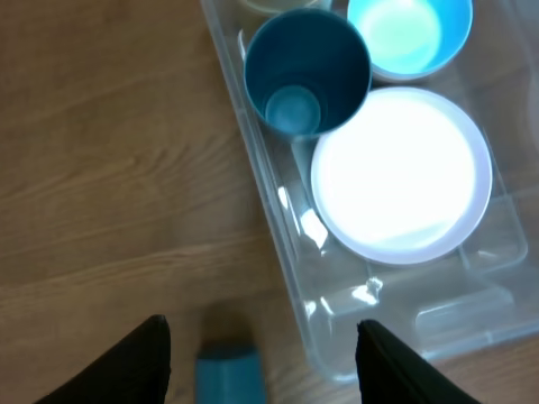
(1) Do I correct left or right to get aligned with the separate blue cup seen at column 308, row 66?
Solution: Right.
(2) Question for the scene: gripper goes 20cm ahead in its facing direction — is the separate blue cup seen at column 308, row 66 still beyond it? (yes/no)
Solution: Yes.
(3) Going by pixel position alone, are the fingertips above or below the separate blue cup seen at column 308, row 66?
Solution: Below.
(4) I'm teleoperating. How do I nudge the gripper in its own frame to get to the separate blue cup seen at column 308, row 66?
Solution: Right 4.1cm, then up 3.5cm, then forward 30.7cm.
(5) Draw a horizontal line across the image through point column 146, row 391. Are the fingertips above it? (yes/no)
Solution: Yes.
